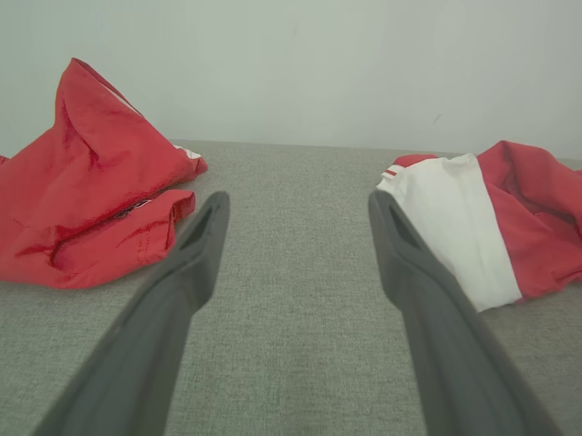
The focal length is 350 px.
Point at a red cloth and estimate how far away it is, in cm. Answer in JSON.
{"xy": [34, 229], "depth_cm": 23.2}
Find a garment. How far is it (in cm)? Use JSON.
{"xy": [528, 223], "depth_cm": 25.5}
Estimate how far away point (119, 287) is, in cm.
23.6
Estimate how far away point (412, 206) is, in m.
0.292
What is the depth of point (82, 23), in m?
0.550
